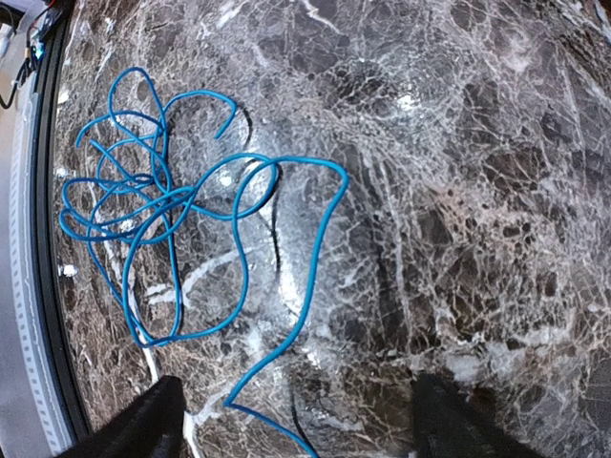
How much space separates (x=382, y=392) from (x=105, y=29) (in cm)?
31.9

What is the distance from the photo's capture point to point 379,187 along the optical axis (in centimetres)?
11.0

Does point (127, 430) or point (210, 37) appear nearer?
point (127, 430)

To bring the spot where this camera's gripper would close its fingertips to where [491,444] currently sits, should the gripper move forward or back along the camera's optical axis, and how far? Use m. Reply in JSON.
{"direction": "back", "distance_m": 0.041}

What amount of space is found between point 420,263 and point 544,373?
6.0cm

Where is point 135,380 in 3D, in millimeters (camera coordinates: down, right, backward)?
(86, -92, -157)

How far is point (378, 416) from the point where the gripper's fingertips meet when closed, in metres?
0.034

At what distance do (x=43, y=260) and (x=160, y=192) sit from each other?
0.162m

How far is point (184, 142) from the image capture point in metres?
0.150

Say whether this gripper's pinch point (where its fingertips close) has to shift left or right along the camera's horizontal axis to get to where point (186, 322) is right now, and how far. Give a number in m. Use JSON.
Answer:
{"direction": "left", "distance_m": 0.051}

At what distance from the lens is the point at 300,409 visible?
0.116m

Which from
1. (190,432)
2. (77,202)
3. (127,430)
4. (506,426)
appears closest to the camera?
(127,430)

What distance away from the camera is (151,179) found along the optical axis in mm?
154

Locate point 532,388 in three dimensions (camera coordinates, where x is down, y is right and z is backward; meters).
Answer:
(0.053, 0.079, -0.081)

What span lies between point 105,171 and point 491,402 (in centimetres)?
22.9

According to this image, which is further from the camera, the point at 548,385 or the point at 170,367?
the point at 170,367

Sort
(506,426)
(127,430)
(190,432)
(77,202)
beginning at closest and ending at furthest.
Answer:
(127,430)
(506,426)
(190,432)
(77,202)

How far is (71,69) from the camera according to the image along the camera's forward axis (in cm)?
23.1

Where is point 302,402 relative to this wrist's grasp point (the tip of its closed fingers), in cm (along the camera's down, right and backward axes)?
(1.5, 0.2, -2.2)

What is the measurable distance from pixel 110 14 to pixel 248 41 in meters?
0.186

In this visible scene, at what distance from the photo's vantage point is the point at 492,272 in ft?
0.301

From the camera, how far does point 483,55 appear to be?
95 mm

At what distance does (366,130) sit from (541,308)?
0.286ft

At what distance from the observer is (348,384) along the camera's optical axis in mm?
108

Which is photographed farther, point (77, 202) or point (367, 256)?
point (77, 202)

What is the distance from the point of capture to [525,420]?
0.263 feet

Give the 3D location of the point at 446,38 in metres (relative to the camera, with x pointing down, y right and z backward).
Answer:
(-0.073, 0.057, -0.101)
